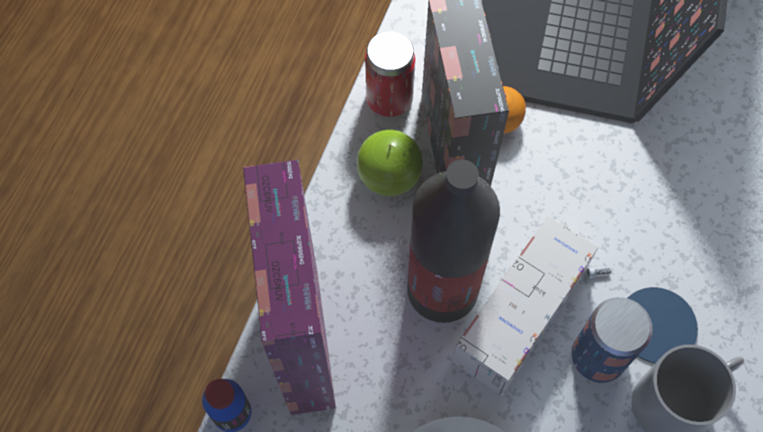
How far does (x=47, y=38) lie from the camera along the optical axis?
2.177m

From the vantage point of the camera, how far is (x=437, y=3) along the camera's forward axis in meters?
1.074

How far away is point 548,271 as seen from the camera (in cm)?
109.4

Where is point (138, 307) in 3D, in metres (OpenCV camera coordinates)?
(-0.491, 0.184, 1.910)

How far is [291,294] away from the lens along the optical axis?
845mm

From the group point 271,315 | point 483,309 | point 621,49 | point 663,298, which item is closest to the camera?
point 271,315

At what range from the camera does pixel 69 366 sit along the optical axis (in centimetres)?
185.9

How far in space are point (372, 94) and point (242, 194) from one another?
33.52 inches

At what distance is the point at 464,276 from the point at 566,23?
0.476 m

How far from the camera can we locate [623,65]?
4.189 feet

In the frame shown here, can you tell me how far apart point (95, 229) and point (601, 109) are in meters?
1.163

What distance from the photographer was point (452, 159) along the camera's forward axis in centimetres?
110.0

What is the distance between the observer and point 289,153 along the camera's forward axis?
2053 millimetres

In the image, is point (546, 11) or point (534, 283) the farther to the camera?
point (546, 11)

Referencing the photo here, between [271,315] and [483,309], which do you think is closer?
[271,315]

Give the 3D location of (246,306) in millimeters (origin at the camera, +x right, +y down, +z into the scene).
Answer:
(-272, 183, 1910)

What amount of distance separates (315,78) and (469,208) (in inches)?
50.79
